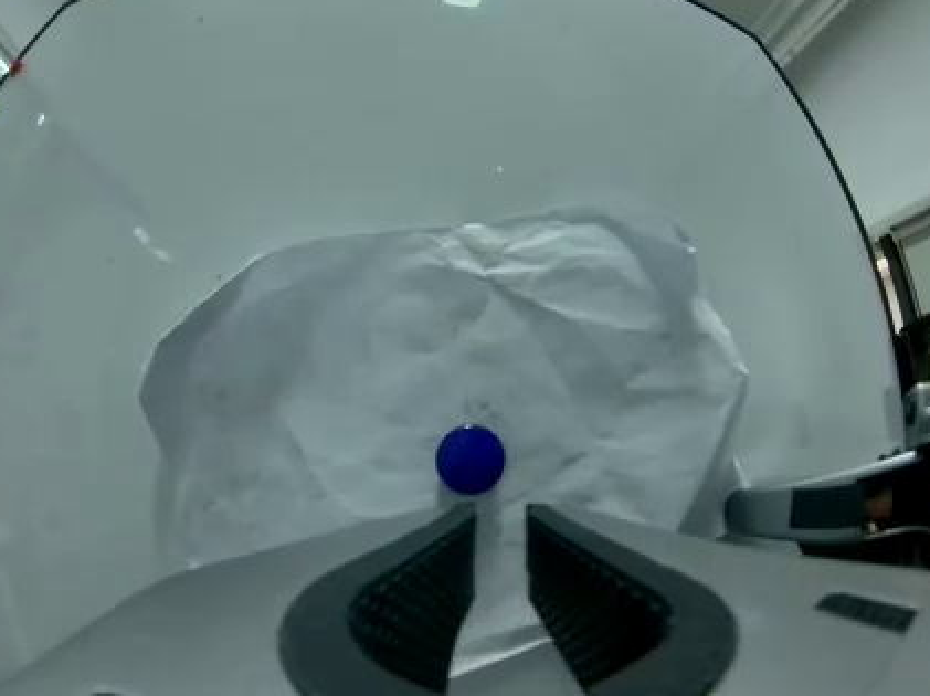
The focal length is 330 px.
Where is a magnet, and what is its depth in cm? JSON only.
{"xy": [473, 462], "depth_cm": 13.4}
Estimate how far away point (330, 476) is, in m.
0.13
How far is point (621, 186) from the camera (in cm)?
19.8
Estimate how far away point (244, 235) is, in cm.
13.9
